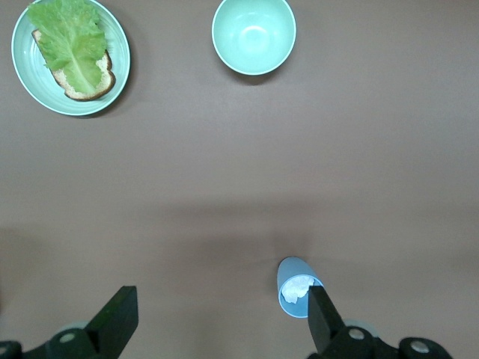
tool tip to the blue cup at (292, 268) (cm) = 38
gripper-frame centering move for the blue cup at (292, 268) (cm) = right: 10 / down: 12
